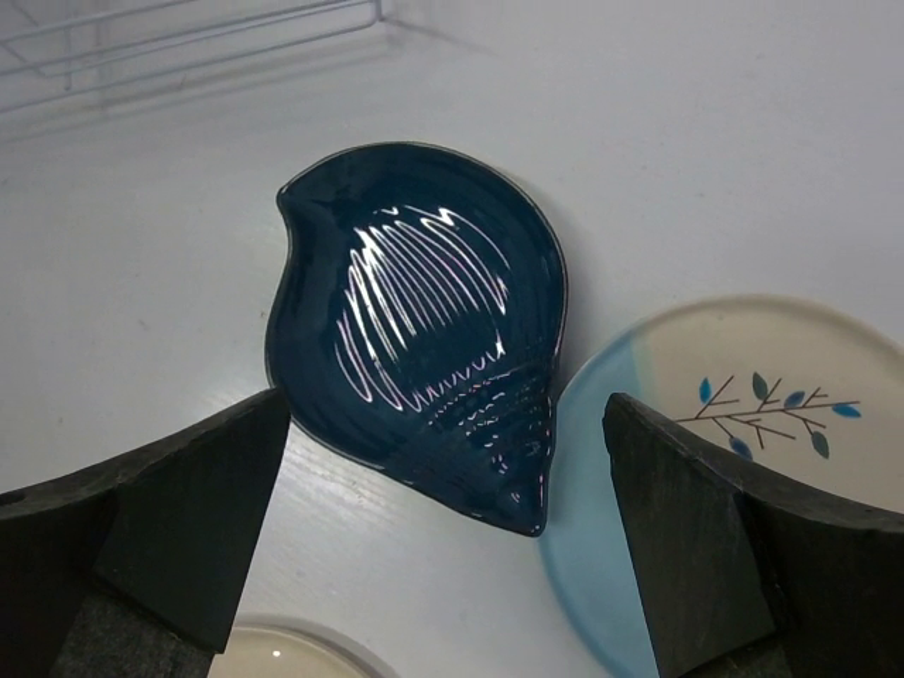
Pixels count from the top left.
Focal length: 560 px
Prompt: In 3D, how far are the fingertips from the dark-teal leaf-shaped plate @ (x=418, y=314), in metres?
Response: 0.133 m

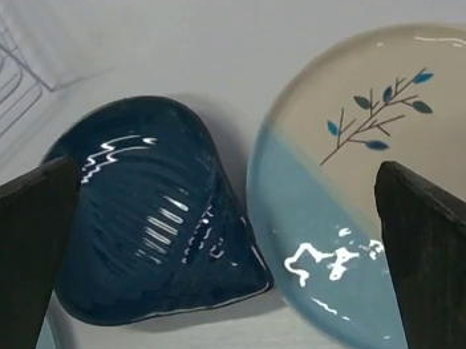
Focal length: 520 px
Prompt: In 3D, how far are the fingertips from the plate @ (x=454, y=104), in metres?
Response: 0.223 m

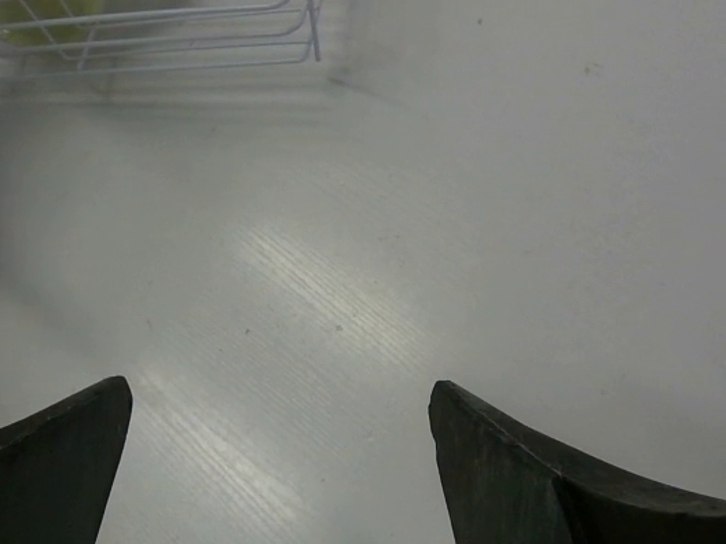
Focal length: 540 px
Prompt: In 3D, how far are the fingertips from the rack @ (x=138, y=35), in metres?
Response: 0.426 m

